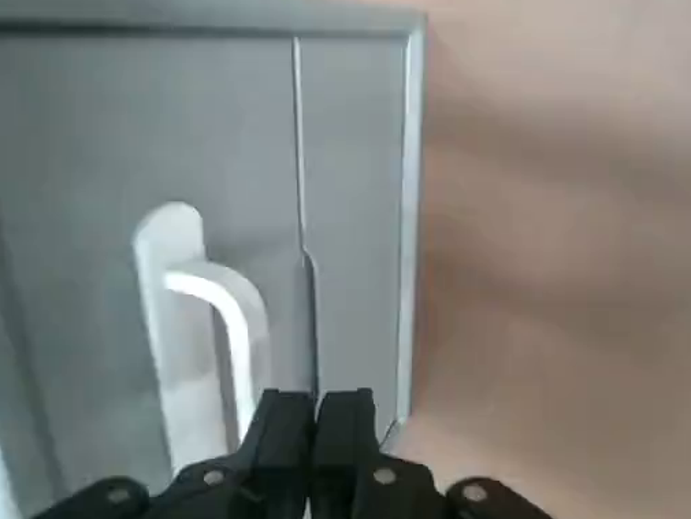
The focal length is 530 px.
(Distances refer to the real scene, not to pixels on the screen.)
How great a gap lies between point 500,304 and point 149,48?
323 mm

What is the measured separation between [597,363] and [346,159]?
0.817ft

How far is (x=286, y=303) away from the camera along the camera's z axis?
0.26m

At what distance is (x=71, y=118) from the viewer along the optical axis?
136 millimetres

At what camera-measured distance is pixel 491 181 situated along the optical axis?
1.244ft

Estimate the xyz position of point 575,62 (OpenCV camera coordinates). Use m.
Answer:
(0.146, -0.125, 0.331)

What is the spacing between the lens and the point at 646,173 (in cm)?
33.5

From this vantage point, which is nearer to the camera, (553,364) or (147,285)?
(147,285)

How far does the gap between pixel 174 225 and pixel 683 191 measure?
12.34 inches

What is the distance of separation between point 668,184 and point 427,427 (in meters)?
0.28

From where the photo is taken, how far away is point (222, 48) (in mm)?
187

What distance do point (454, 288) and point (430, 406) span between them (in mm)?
118

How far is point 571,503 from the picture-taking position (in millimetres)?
443

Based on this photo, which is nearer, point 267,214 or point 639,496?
point 267,214

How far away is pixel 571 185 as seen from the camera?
14.05 inches

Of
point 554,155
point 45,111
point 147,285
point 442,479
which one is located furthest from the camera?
point 442,479

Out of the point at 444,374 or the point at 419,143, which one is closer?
the point at 419,143

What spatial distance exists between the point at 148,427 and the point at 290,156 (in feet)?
0.42

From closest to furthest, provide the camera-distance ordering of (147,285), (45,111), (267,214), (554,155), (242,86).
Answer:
(45,111), (147,285), (242,86), (267,214), (554,155)

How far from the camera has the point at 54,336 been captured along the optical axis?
140 mm

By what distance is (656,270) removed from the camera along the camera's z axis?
353 millimetres

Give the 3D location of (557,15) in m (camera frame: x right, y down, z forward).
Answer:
(0.133, -0.153, 0.326)

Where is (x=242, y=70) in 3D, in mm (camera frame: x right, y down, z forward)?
(-39, -72, 200)
